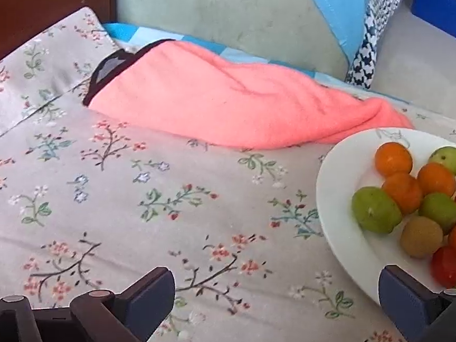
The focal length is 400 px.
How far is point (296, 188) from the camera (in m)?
0.294
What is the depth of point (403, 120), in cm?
36.7
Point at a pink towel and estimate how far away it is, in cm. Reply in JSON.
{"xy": [185, 90], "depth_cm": 31.9}
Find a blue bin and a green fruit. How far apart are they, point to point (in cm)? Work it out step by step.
Blue bin: pixel (434, 5), depth: about 155.2 cm
Green fruit: pixel (376, 209), depth: about 25.5 cm
Offset across the image: about 101.9 cm
Depth offset = 155.2 - 25.5 = 129.7 cm
Distance = sqrt(offset across the image^2 + depth offset^2) = sqrt(101.9^2 + 129.7^2) = 164.9 cm
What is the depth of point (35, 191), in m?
0.243
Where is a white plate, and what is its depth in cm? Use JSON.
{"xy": [363, 252], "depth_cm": 24.7}
